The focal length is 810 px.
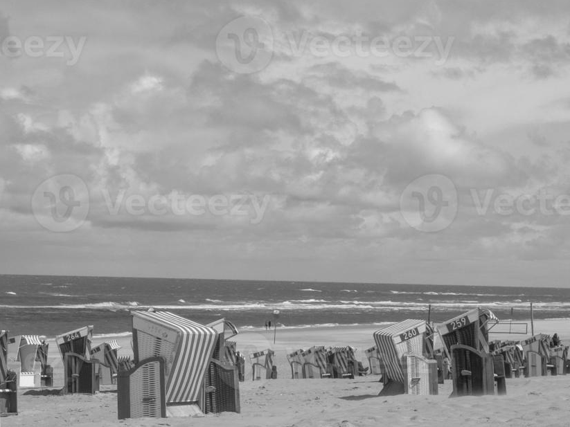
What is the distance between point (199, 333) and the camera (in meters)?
11.0

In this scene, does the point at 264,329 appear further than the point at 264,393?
Yes

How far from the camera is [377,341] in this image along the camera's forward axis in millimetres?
15305

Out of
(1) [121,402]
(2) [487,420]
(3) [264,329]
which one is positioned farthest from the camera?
(3) [264,329]

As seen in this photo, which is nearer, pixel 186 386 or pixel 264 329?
pixel 186 386

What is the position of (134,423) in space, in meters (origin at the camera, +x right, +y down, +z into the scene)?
(-1.84, 2.57, 9.75)

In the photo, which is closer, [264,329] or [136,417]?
[136,417]

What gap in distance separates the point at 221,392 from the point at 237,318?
61431mm

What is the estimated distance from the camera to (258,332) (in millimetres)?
53291

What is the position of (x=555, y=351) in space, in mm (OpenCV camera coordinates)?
(6787, 3470, 20718)

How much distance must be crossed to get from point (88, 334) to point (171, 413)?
6.70m

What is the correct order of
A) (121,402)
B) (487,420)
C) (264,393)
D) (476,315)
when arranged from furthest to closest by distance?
(264,393), (476,315), (121,402), (487,420)

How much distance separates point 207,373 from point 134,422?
5.70 feet

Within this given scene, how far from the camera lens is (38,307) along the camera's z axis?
76630 mm

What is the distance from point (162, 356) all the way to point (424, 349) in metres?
7.56

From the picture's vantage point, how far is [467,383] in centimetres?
1236

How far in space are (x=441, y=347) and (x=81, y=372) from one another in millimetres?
7686

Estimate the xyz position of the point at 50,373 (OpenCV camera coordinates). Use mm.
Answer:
(-5900, 4037, 20012)

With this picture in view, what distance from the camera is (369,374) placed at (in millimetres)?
22246

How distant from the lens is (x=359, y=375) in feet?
72.1

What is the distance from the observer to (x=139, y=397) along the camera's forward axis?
1059cm

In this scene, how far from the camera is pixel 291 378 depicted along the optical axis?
23691 millimetres

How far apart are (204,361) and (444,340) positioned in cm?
406
